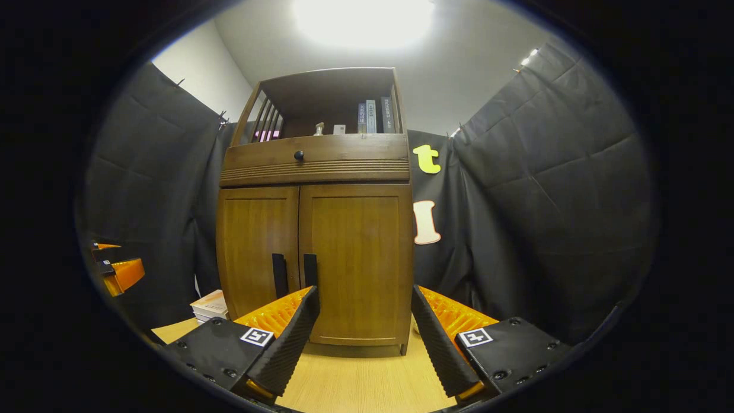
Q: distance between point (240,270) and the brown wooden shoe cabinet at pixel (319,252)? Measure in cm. Around 25.2 centimeters.
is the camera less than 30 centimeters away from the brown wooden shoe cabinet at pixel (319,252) No.
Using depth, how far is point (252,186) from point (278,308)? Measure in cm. Around 45.7 centimeters.
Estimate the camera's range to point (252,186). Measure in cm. Around 45.5 centimeters.
